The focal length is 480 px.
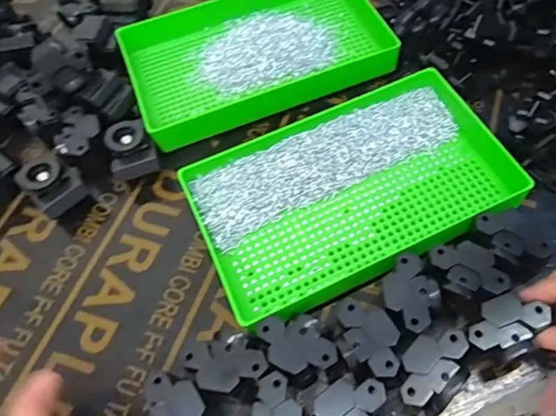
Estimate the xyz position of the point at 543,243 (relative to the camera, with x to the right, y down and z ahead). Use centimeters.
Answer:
(18.9, 2.6, 32.4)

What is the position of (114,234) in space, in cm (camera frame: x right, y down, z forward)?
(-13.7, 2.3, 43.3)

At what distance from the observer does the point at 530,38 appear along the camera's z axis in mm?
432

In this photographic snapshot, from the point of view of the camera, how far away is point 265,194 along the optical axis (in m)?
0.41

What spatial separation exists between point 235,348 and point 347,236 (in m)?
0.12

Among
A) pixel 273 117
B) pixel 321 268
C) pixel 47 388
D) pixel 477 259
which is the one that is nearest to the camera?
pixel 47 388

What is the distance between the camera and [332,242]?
15.07 inches

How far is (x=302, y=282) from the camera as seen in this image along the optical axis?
37.0 centimetres

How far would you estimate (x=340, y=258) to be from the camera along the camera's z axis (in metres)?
0.38

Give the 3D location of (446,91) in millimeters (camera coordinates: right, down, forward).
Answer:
(150, -104, 418)

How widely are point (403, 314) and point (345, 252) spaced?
0.08m

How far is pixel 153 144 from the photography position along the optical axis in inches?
17.71

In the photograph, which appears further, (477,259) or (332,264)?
(332,264)

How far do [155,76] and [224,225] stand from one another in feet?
0.65

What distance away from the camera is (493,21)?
0.44 metres

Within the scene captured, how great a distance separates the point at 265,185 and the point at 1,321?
0.23 metres

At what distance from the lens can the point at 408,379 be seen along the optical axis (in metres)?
0.29

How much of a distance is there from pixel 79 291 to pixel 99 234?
0.170 feet

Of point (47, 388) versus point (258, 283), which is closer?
point (47, 388)

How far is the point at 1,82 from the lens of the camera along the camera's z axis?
491mm

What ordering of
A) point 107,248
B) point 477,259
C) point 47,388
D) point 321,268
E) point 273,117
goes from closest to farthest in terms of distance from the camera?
point 47,388
point 477,259
point 321,268
point 107,248
point 273,117

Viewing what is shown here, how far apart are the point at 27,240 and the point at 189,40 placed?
0.25 metres

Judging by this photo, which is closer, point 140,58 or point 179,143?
point 179,143
